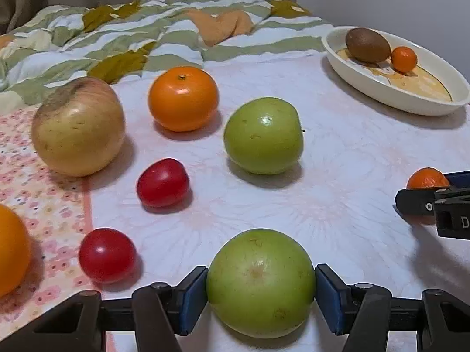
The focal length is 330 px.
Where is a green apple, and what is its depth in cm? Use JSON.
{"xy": [261, 279], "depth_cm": 12.6}
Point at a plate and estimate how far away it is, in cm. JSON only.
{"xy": [375, 87], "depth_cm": 29.6}
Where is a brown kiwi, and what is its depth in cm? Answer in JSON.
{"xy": [365, 45], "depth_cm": 36.1}
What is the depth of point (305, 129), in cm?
27.6
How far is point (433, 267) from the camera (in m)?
0.20
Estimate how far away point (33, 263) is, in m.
0.16
